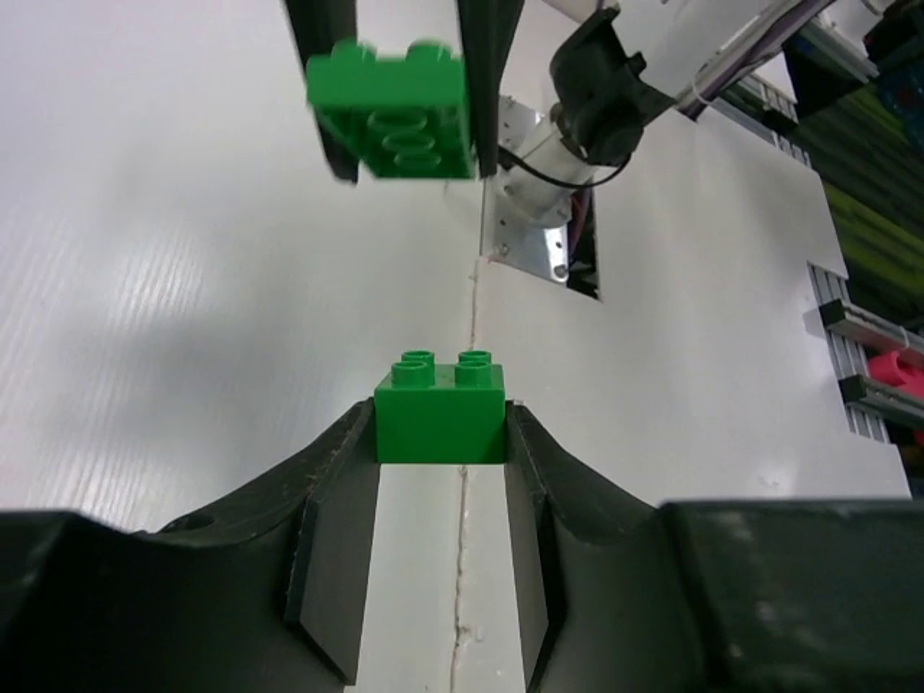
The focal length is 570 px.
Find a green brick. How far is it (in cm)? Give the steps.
Location: (438, 410)
Endpoints: (376, 407), (504, 407)
Span in the image = 504 - 376 = 128 px
Real span ≈ 3.1 cm
Depth = focal length * real span / span in the image = 570 * 3.1 / 128 = 13.8 cm
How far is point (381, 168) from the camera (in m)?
0.148
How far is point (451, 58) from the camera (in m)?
0.112
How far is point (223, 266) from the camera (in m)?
0.366
